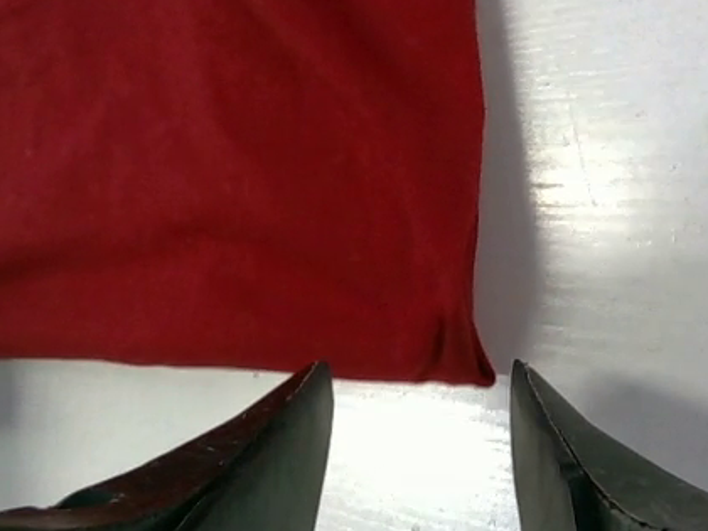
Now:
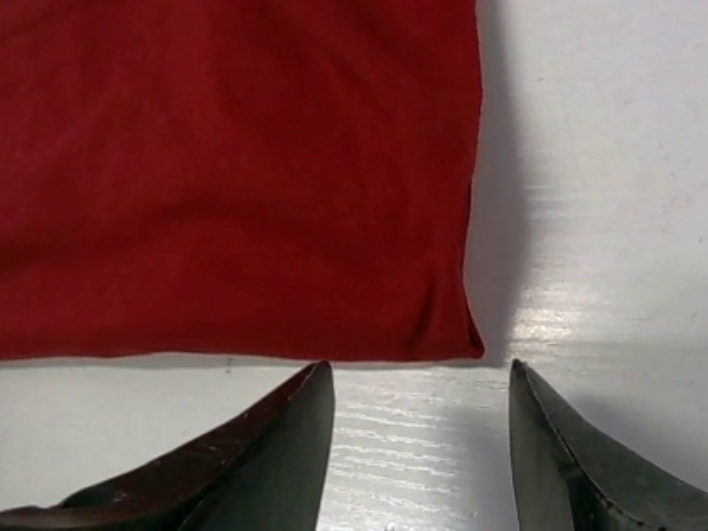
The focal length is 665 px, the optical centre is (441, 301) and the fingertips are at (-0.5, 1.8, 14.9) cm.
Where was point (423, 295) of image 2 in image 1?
[434, 334]
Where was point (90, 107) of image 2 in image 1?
[89, 106]
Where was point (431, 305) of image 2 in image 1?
[441, 343]
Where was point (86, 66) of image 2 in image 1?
[80, 60]
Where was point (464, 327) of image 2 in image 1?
[474, 363]
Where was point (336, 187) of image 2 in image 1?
[340, 216]
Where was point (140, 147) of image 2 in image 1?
[144, 156]
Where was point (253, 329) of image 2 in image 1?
[273, 350]
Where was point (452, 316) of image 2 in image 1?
[462, 353]
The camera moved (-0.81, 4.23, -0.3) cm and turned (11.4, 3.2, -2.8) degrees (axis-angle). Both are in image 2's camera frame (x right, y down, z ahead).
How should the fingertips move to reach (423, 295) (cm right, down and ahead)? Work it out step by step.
Match in image 1: (434, 334)
Lens distortion: small
Corrected for the turn = (434, 334) rotated by (-11.4, -3.2, 2.8) degrees = (391, 469)
Shift in y = 469 - 295 = 174 px
Pixels from centre = 469 - 301 = 168 px
Depth = (focal length · move down - pixels from centre · move ahead) / shift = (665 · 4.23 - 168 · (-0.3)) / 174 = (2812.95 - (-50.4)) / 174 = 2863.35 / 174 = 16.5 cm
Right of the camera = (x - centre x) · depth / focal length = (423 - 441) · 16.5 / 665 = -0.4 cm
Down from the camera = (y - centre y) · depth / focal length = (295 - 301) · 16.5 / 665 = -0.1 cm
From the fingertips = (right, down, depth) - fingertips = (-0.4, -0.1, 16.5) - (-0.5, 1.8, 14.9) = (0.1, -1.9, 1.6) cm
If I closed now, would that point be between the fingertips? no
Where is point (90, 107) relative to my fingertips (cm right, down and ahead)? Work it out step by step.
Match in image 1: (89, 106)
Lens distortion: small
Corrected for the turn = (89, 106) rotated by (-11.4, -3.2, 2.8) degrees = (62, 222)
Shift in y = 222 - 107 = 115 px
Pixels from centre = 222 - 301 = -79 px
Depth = (focal length · move down - pixels from centre · move ahead) / shift = (665 · 4.23 - (-79) · (-0.3)) / 115 = (2812.95 - 23.7) / 115 = 2789.25 / 115 = 24.3 cm
Right of the camera ≈ -13.0 cm
Down from the camera ≈ -7.2 cm
From the fingertips = (right, down, depth) - fingertips = (-13.0, -7.2, 24.3) - (-0.5, 1.8, 14.9) = (-12.5, -9.0, 9.4) cm
If I closed now, would that point be between the fingertips? no
